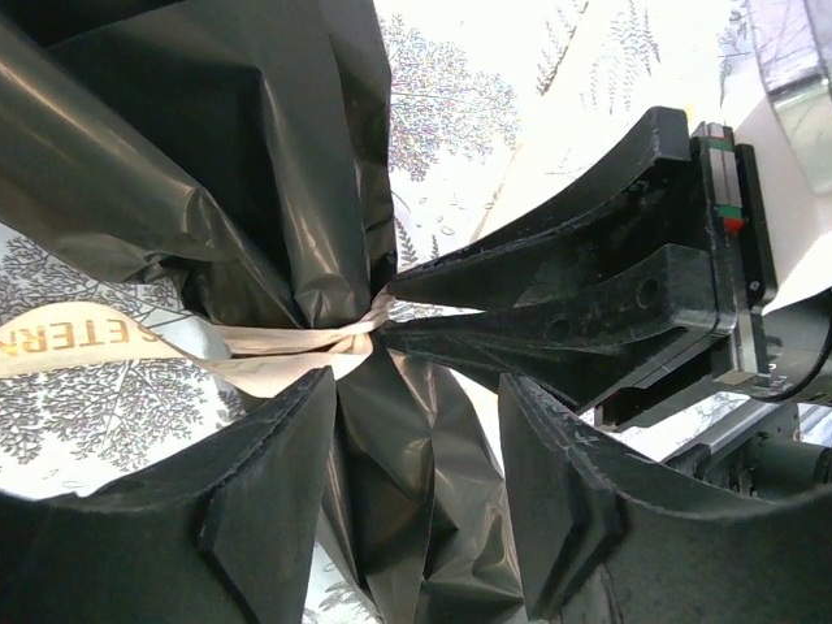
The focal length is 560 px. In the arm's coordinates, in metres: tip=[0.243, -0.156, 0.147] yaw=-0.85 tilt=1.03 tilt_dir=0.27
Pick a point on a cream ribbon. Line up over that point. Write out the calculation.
Cream ribbon: pixel (72, 334)
Spot straight below the gripper: (247, 359)
Offset right in the image ≈ -0.071 m
Offset up in the image ≈ 0.013 m
Image right, in the arm's axes = (cos(yaw), sin(yaw)) = (cos(-0.85), sin(-0.85)) = (0.660, -0.751)
Image up, in the arm's axes = (-sin(yaw), cos(yaw)) = (0.751, 0.660)
Move = offset right * image right + offset up * image up = -0.071 * (0.660, -0.751) + 0.013 * (0.751, 0.660) = (-0.037, 0.062) m
Target = tip + move = (0.243, -0.156) + (-0.037, 0.062) = (0.206, -0.094) m
Distance to move = sqrt((-0.037)^2 + 0.062^2) = 0.072 m
Lined up before the move (within 0.02 m)? 0.072 >= 0.02, so no
